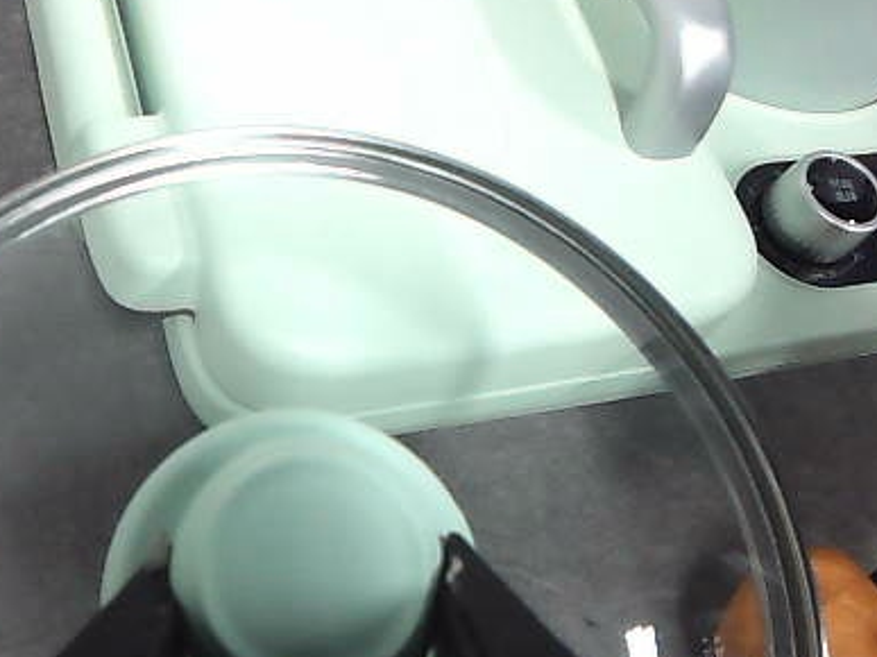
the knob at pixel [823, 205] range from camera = 33.4 centimeters
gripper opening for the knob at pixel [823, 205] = 4.0 centimeters
